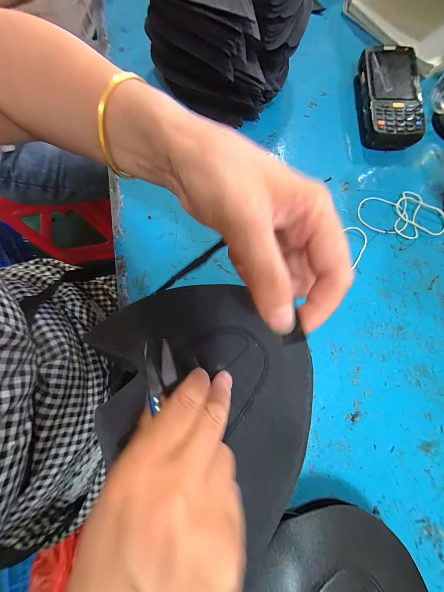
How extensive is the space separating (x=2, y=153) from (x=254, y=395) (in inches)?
27.23

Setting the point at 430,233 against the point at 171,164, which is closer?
the point at 171,164

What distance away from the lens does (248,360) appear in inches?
7.42

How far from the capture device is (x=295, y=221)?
113 millimetres

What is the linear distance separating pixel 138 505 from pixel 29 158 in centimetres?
67.8

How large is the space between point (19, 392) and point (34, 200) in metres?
0.582

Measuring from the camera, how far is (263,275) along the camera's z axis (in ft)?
0.321

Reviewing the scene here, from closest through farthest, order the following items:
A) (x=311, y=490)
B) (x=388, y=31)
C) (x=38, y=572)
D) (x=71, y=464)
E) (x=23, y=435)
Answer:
(x=23, y=435) < (x=311, y=490) < (x=71, y=464) < (x=388, y=31) < (x=38, y=572)

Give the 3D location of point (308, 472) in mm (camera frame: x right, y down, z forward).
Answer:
(85, 174, 219)

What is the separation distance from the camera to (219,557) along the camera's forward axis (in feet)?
0.312

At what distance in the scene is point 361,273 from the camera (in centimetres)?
26.2

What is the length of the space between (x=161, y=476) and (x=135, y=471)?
0.041ft

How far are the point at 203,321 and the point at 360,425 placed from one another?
0.647 feet

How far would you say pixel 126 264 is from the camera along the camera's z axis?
0.269m

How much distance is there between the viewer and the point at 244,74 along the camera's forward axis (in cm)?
24.9

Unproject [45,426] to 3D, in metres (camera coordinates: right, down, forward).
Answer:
(-0.176, 0.130, 0.220)

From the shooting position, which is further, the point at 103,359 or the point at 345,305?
the point at 103,359

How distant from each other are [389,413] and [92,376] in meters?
0.343

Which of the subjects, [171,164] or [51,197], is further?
[51,197]

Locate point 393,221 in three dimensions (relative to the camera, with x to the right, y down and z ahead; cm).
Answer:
(21.4, -9.3, 27.7)

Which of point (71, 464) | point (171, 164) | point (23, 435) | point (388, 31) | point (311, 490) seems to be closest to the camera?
point (171, 164)

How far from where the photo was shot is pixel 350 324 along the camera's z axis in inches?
9.82

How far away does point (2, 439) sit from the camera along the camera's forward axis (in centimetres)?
16.2
